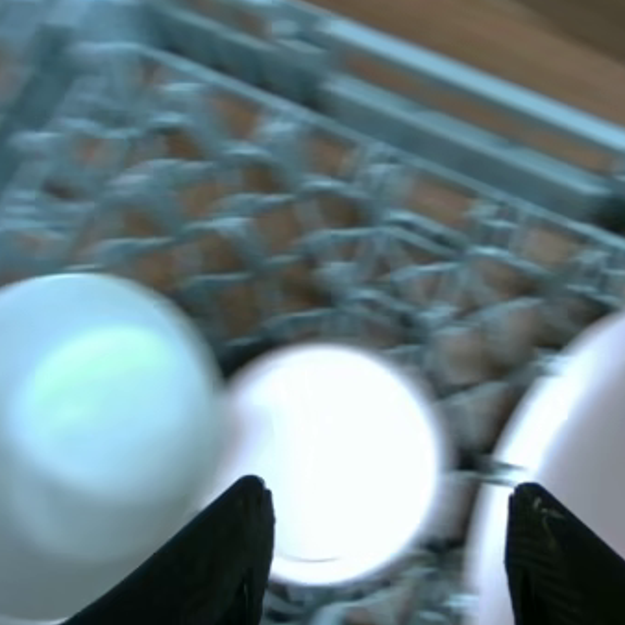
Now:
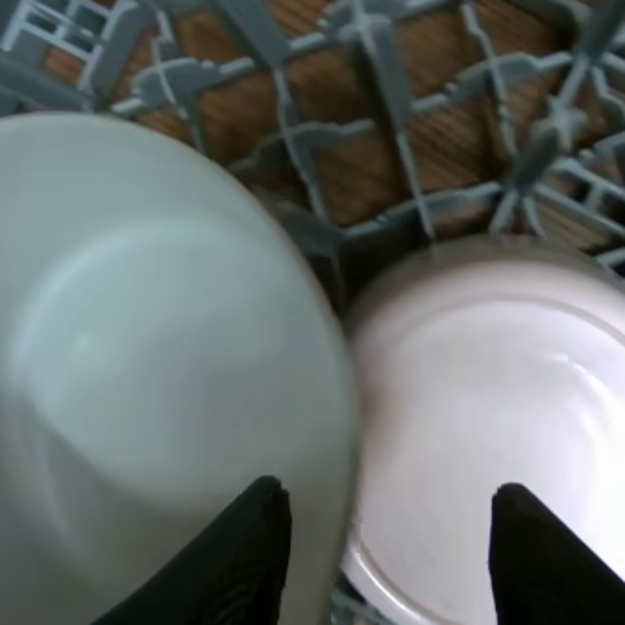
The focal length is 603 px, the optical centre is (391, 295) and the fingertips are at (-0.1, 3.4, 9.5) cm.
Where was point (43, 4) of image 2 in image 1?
[28, 205]
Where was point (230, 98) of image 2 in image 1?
[154, 261]
